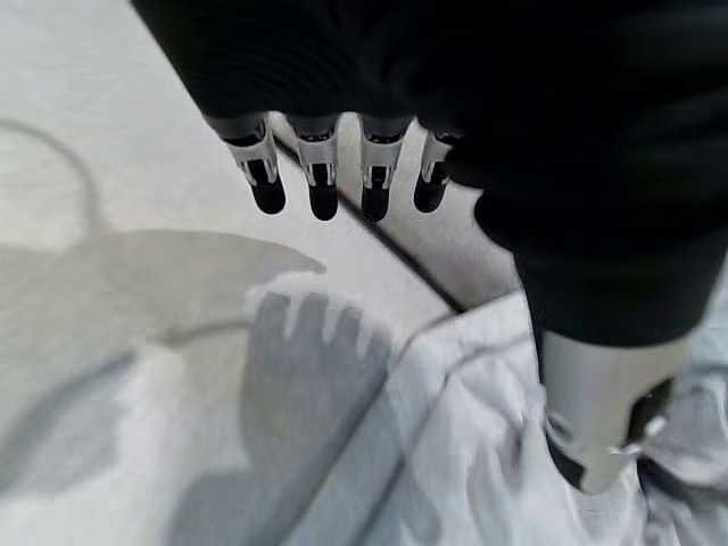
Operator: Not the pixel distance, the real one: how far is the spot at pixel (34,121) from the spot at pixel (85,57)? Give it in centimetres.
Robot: 7.5 cm.
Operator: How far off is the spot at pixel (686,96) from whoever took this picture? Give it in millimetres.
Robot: 40 mm.
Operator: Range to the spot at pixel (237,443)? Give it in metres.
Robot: 0.142 m.
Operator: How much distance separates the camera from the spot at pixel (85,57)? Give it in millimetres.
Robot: 215 mm.
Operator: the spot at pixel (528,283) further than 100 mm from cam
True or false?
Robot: False.
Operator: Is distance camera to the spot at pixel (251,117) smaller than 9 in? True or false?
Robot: True.
